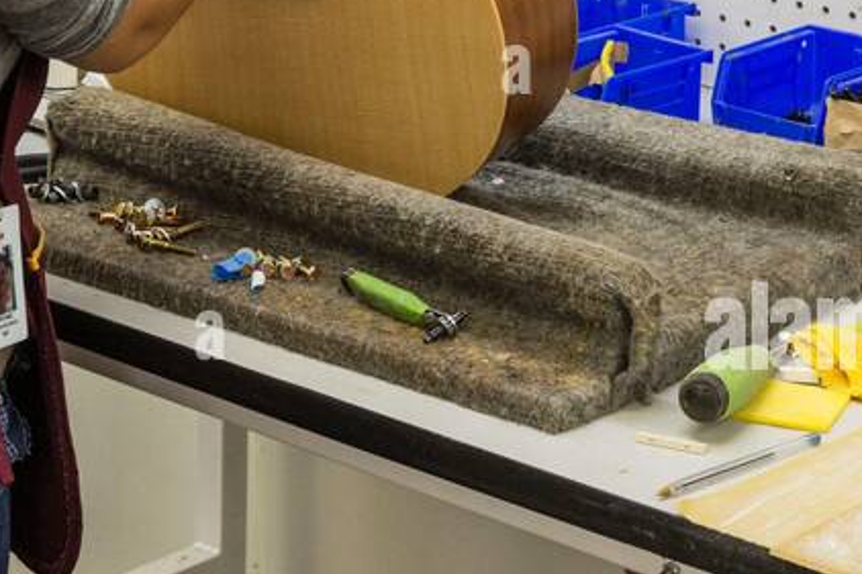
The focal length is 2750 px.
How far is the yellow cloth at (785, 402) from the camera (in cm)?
174.7
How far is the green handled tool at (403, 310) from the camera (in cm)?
182.8
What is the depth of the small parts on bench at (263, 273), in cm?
191.3
